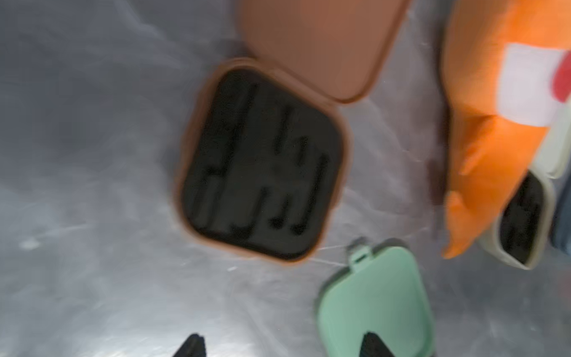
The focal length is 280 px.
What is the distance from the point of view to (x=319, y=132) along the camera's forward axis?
0.198 metres

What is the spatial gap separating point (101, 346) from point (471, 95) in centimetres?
30.2

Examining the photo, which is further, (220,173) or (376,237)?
(376,237)

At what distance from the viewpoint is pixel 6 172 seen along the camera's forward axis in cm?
13.9

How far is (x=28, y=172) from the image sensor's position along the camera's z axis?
142 millimetres

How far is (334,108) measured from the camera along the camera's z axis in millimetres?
200

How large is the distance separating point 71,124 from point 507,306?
465 millimetres

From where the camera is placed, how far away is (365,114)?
9.10 inches

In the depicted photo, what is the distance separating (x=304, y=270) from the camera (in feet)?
0.696

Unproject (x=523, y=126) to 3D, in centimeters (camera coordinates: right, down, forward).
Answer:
(18.8, -3.8, 22.2)

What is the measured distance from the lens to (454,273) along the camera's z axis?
29.2 centimetres

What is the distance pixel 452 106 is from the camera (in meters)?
0.257

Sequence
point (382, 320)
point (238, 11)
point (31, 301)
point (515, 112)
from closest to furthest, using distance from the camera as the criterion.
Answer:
point (31, 301) → point (238, 11) → point (515, 112) → point (382, 320)

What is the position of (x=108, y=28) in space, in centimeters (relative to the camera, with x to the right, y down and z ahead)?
(-9.5, -7.5, 15.5)

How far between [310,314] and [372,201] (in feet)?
0.326

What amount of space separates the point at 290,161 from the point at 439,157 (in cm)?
16.9

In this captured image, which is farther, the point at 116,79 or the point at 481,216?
the point at 481,216

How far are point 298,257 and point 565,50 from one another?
0.222 metres

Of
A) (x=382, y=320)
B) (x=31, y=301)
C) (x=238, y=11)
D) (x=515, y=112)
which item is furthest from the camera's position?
(x=382, y=320)

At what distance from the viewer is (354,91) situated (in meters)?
0.205

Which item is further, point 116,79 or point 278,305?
point 278,305

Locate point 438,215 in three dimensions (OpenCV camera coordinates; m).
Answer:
(0.151, 0.034, 0.276)
